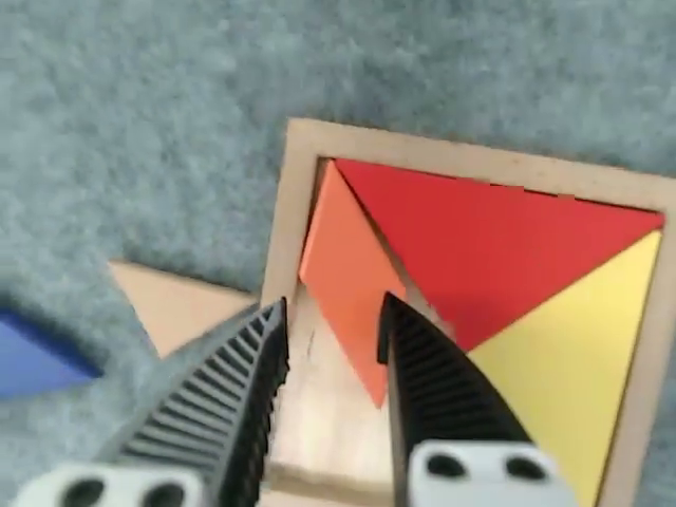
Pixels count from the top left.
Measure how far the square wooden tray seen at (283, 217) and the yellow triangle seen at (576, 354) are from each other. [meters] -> Close to 0.100m.
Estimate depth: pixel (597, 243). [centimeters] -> About 14.4cm.
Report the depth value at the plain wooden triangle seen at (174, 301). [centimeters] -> It's 15.0cm away.
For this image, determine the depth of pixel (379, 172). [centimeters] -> About 14.6cm from the camera.
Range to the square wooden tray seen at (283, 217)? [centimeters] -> 15.0cm.
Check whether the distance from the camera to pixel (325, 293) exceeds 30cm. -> Nope.
